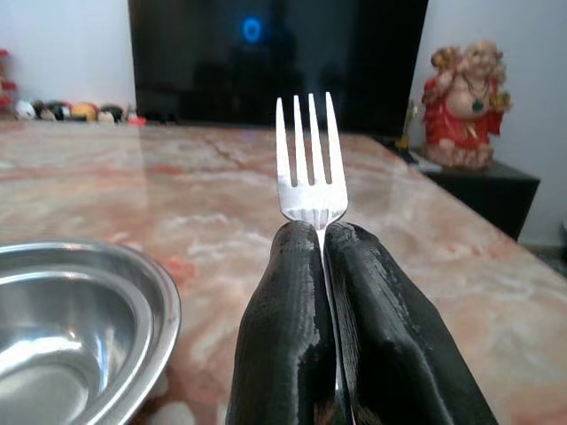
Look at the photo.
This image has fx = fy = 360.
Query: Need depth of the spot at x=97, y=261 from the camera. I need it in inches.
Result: around 8.4 inches
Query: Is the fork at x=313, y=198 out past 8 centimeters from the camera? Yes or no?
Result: yes
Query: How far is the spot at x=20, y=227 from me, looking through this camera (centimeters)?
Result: around 34.3 centimeters
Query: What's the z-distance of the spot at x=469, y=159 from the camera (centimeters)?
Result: around 132.9 centimeters
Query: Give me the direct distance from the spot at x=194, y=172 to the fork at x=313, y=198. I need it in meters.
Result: around 0.434 meters
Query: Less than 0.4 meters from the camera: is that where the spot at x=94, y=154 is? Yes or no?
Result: no
